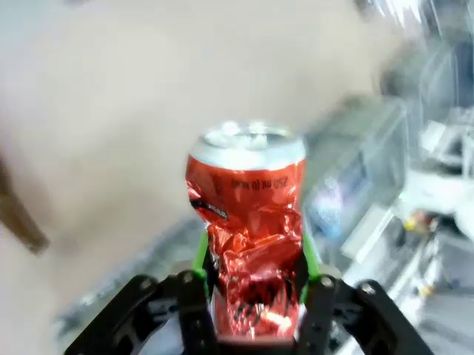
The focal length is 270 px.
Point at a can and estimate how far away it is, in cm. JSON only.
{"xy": [246, 168], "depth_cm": 11.1}
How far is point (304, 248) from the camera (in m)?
0.130
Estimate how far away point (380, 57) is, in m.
0.473
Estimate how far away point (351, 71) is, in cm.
43.4
